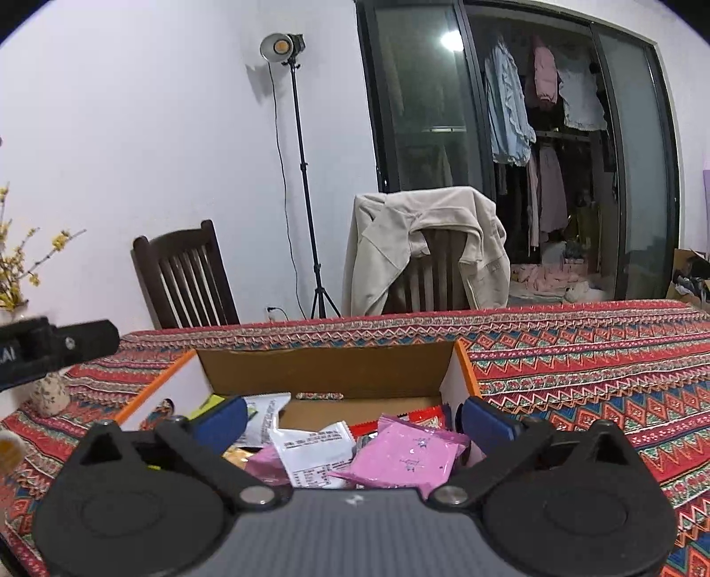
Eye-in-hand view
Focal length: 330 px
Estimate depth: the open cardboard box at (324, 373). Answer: 0.38m
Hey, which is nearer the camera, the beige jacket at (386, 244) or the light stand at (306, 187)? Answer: the beige jacket
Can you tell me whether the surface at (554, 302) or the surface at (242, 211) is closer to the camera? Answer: the surface at (242, 211)
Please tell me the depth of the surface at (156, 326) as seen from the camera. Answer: 0.84m
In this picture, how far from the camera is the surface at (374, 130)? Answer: 1.68m
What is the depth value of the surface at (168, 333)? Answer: 0.67m
